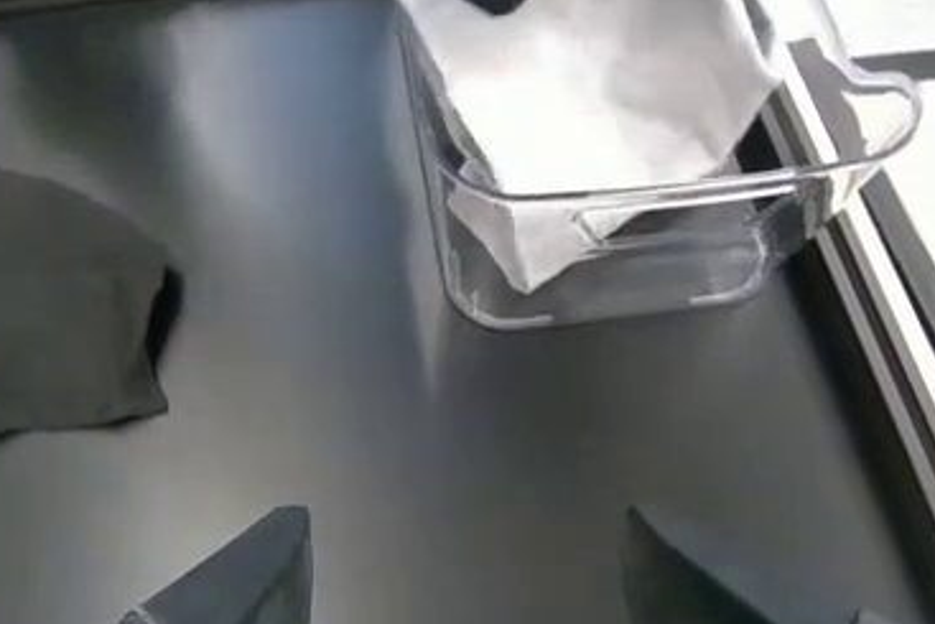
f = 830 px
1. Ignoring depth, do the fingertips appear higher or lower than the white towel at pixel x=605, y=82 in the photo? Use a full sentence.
The fingertips are lower in the photo.
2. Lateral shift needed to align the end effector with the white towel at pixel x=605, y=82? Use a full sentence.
With respect to the gripper tips, the lateral displacement of the white towel at pixel x=605, y=82 is 3in to the right.
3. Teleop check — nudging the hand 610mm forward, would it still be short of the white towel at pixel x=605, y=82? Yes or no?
No.
